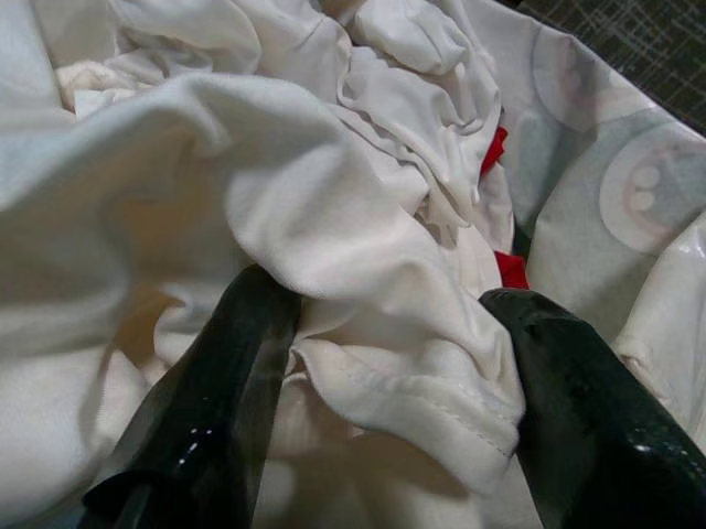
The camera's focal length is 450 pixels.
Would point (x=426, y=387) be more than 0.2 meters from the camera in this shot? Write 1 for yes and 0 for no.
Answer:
0
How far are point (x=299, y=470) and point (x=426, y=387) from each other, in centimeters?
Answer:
4.0 centimeters
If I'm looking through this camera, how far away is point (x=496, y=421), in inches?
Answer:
2.7 inches
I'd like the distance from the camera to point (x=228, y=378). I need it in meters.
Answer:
0.062 meters
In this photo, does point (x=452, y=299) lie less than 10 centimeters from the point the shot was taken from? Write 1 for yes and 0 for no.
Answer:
1
